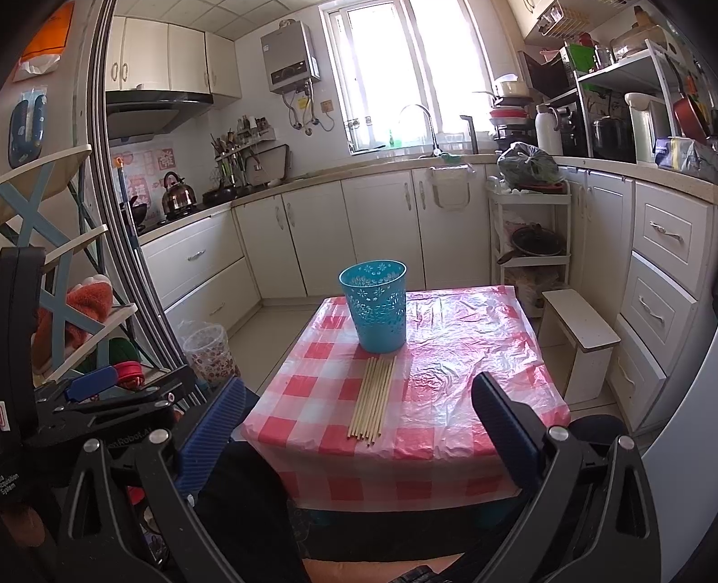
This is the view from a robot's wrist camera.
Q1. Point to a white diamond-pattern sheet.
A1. I can't tell, because I don't see any white diamond-pattern sheet.

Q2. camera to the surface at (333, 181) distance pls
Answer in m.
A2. Relative to the camera, the surface at (333, 181) sits at a depth of 1.40m.

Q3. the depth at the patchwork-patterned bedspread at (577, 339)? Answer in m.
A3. This image doesn't seem to have a patchwork-patterned bedspread in it.

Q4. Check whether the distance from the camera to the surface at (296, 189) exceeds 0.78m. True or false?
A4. true

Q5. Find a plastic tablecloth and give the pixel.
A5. (454, 359)

